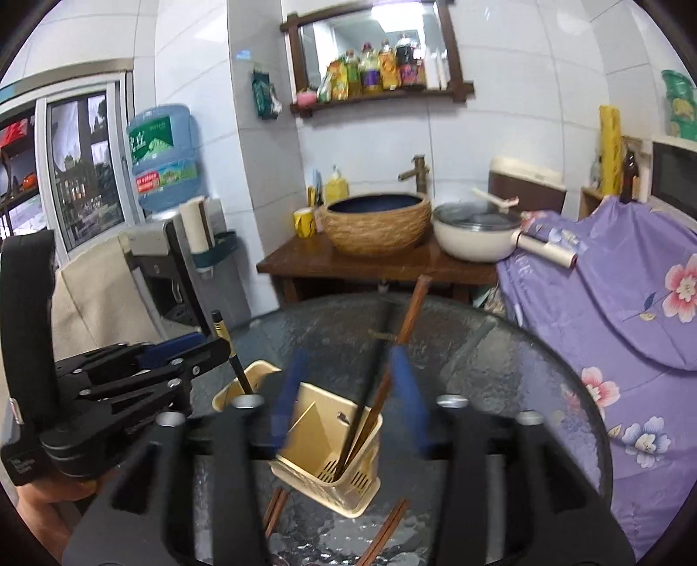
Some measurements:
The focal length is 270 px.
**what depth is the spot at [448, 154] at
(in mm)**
946 mm

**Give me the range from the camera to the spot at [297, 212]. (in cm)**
112.6 cm

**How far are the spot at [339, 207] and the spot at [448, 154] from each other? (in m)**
0.496 m

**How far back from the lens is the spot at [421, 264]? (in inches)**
29.5 in

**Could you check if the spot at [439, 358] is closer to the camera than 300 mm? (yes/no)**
no

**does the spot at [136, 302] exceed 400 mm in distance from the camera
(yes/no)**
yes

